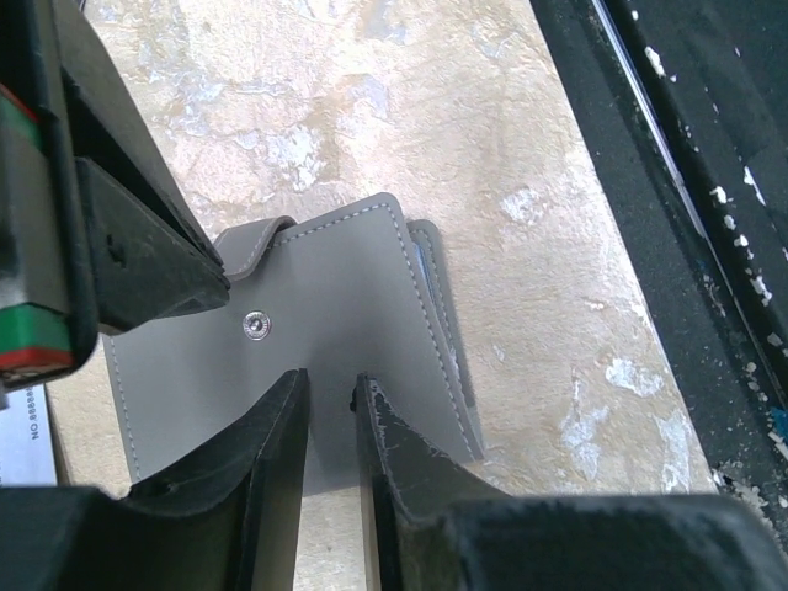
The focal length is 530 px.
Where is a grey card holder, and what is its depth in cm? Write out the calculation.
Pixel: (337, 310)
Opposite edges: (114, 394), (455, 320)
Size in the image = √((455 − 114)² + (394 − 320)²) = 349 px
Real size ≈ 10.8 cm
Depth = focal length × real size ÷ size in the image = 530 × 10.8 ÷ 349 = 16.4 cm
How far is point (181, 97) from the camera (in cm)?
19.7
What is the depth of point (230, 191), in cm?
18.6
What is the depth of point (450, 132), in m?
0.168
